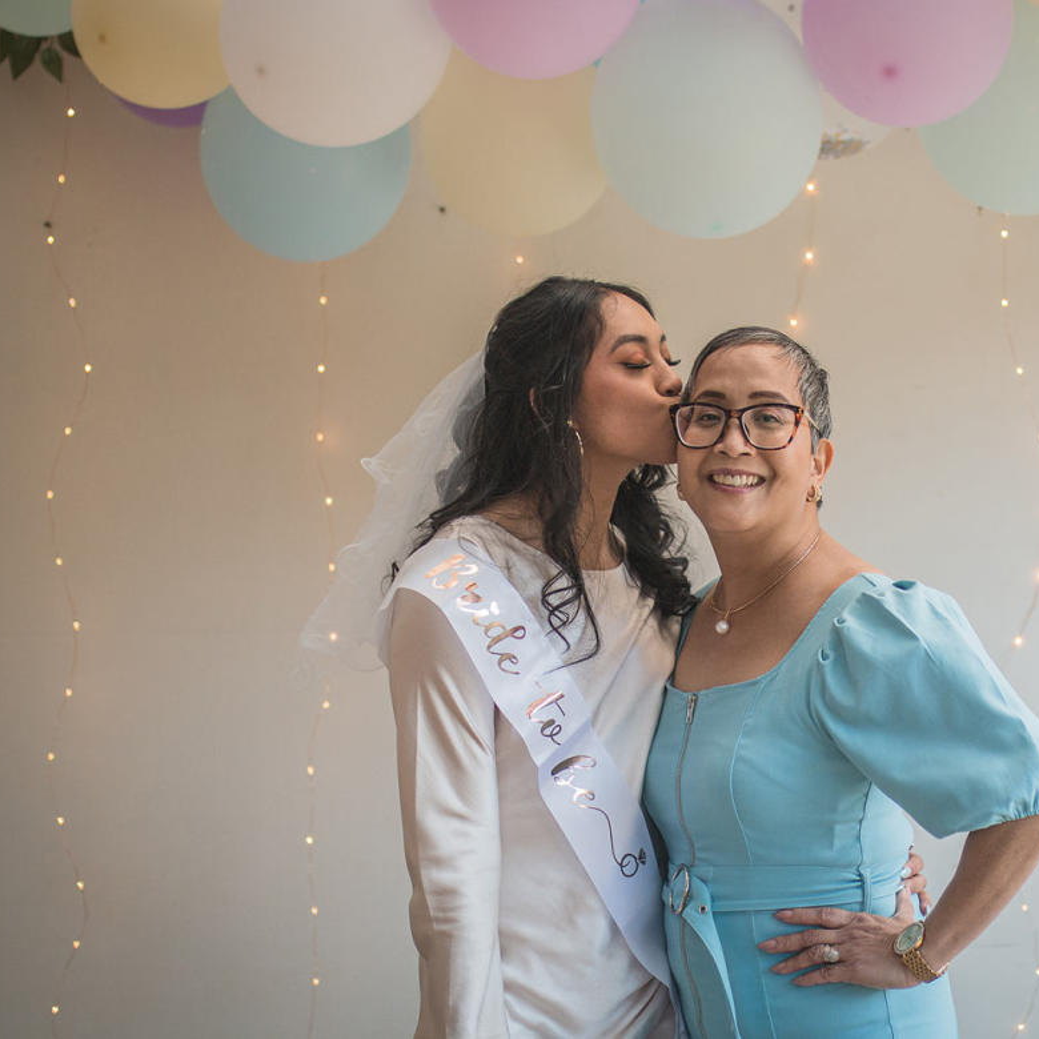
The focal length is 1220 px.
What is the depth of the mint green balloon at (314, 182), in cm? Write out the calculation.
Endpoints: (200, 167), (411, 167)
Real span: about 31.9 cm
Span in pixels = 411 - 200 = 211 px
Distance from the camera = focal length * real span / span in pixels = 1220 * 31.9 / 211 = 184.4 cm
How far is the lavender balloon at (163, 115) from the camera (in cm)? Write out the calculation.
Endpoints: (119, 101), (207, 106)
Real span: about 15.3 cm
Span in pixels = sqrt((207 - 119)^2 + (106 - 101)^2) = 88 px
Distance from the camera = focal length * real span / span in pixels = 1220 * 15.3 / 88 = 212.1 cm
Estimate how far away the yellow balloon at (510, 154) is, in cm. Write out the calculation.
Endpoints: (415, 153), (596, 153)
Real span: about 26.8 cm
Span in pixels = 596 - 415 = 181 px
Distance from the camera = focal length * real span / span in pixels = 1220 * 26.8 / 181 = 180.6 cm
